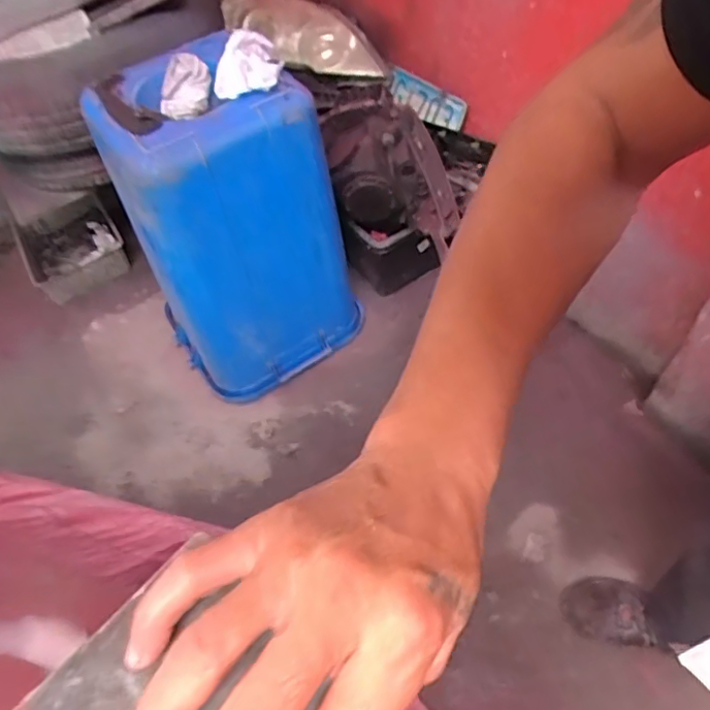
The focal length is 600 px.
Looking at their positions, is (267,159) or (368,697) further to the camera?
(267,159)

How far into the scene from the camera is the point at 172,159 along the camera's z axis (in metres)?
0.966

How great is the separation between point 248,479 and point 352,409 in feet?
0.864

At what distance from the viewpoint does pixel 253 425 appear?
4.495 feet

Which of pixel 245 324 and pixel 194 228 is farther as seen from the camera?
pixel 245 324

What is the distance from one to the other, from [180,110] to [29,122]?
0.352 m

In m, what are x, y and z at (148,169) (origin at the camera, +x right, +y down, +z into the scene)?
(-0.329, -0.294, 0.951)

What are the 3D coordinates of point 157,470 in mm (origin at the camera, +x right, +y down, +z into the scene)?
(-440, 256, 1332)

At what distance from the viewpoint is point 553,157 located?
31.7 centimetres

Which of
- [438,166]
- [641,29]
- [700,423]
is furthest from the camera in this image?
[438,166]

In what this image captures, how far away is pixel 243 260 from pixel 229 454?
42.1 cm

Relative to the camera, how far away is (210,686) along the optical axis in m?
0.184

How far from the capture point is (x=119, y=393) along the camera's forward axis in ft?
4.731

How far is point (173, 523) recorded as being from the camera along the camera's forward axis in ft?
1.733

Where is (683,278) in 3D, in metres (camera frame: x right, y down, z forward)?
(0.584, -0.137, 1.063)

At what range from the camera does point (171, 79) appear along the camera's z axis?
1101 mm

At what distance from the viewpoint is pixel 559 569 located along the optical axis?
116.4 centimetres

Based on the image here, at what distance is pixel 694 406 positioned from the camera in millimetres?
1159

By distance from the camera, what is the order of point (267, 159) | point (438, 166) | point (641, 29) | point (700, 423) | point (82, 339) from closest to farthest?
point (641, 29)
point (267, 159)
point (700, 423)
point (438, 166)
point (82, 339)

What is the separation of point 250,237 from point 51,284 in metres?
0.811

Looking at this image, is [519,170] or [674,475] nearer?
[519,170]

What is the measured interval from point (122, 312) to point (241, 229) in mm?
667

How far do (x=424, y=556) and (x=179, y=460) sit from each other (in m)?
1.201
